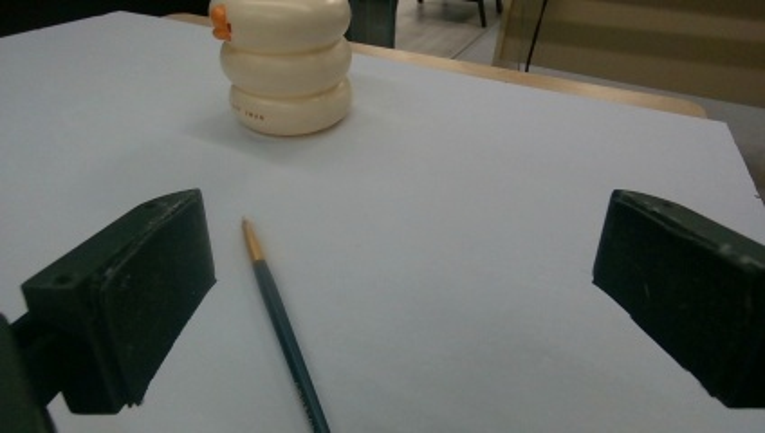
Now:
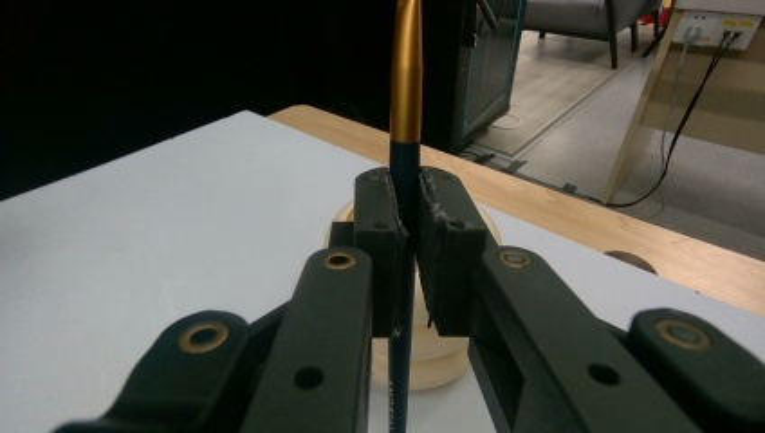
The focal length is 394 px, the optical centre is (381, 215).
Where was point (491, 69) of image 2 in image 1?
[373, 20]
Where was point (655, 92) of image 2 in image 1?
[509, 29]
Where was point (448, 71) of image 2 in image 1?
hidden
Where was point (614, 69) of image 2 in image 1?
[484, 27]
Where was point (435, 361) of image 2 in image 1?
[309, 101]
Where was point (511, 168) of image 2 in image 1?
hidden
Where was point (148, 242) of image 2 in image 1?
[33, 91]
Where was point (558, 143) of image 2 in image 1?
hidden
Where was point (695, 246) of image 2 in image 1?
[510, 73]
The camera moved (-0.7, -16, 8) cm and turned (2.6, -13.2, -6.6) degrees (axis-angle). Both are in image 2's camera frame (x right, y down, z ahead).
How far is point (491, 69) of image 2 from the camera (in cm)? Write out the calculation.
In image 1: (373, 20)
Lens distortion: small
With the camera's turn undone = (373, 20) rotated by (-2.6, 13.2, 6.6) degrees = (486, 42)
Shift in y = 42 - 69 = -27 px
Pixels from centre = 42 - 215 = -173 px
Depth = (focal length * move down - pixels from centre * move ahead) / shift = (394 * (-16) - (-173) * 8) / (-27) = (-6304 - (-1384)) / (-27) = -4920 / (-27) = 182.2 cm
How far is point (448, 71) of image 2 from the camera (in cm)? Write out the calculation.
In image 1: hidden, so can't triangulate
Depth ≈ 148.0 cm
